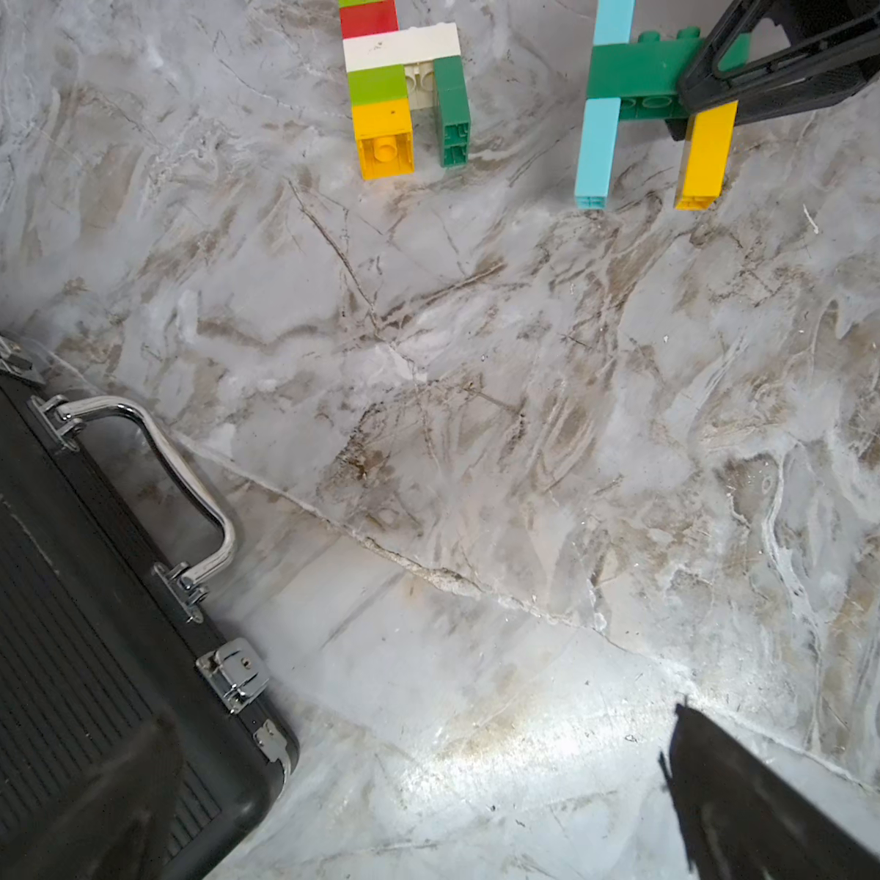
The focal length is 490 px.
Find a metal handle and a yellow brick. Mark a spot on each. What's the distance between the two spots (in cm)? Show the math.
Metal handle: at (67, 413), depth ≈ 25.7 cm
Yellow brick: at (380, 120), depth ≈ 26.8 cm
Gap across the image ≈ 22.0 cm
Depth gap = 26.8 - 25.7 = 1.1 cm
Distance = √(gap across the image² + depth gap²) = √(22.0² + 1.1²) = 22.0 cm
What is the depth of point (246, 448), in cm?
27.6
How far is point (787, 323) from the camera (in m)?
0.28
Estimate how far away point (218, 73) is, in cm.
30.9
